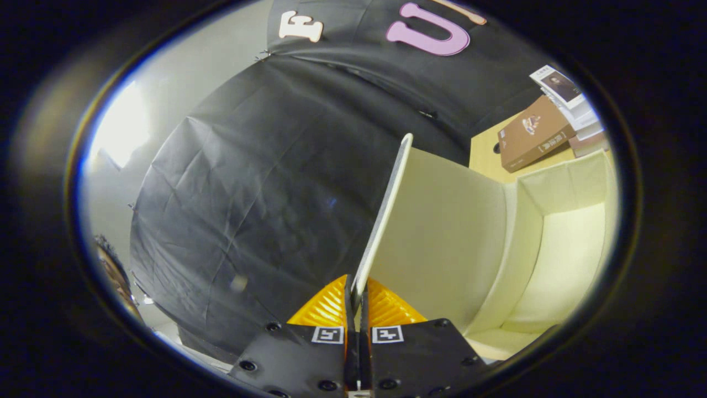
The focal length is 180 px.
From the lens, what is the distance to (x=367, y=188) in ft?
2.158

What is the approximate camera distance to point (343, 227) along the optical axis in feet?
2.023

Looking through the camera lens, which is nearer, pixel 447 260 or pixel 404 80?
pixel 447 260

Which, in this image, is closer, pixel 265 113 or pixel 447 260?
pixel 447 260

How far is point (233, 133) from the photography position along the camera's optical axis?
563 millimetres

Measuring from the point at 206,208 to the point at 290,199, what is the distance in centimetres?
35.5

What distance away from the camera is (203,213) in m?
0.503

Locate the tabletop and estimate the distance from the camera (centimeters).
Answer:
(483, 152), 55.8 centimeters

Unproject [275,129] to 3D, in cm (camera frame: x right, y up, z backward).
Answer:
(-32.7, 35.2, -61.1)

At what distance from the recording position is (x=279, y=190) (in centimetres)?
58.8

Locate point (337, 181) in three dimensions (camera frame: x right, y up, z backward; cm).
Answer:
(-7.2, 10.0, -63.8)

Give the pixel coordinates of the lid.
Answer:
(386, 209)

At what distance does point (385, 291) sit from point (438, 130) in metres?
0.901

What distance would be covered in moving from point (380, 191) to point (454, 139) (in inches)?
21.15

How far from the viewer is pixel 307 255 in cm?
57.6

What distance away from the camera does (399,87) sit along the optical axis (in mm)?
698

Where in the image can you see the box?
(558, 259)

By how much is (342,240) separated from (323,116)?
1.865ft

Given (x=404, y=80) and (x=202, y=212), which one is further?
(x=404, y=80)

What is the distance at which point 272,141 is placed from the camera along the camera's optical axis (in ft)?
1.975
